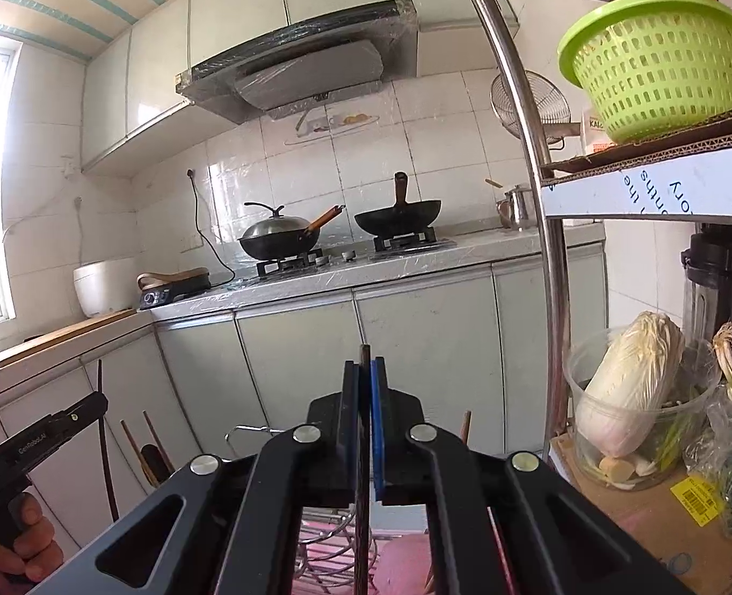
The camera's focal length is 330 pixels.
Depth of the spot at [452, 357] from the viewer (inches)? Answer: 37 in.
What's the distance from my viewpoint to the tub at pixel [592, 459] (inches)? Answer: 13 in.
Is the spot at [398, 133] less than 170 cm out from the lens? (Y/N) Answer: Y.
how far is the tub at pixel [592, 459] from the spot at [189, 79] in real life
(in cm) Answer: 150 cm.
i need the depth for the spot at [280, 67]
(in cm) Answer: 99 cm.
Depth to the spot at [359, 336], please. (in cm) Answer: 95 cm.
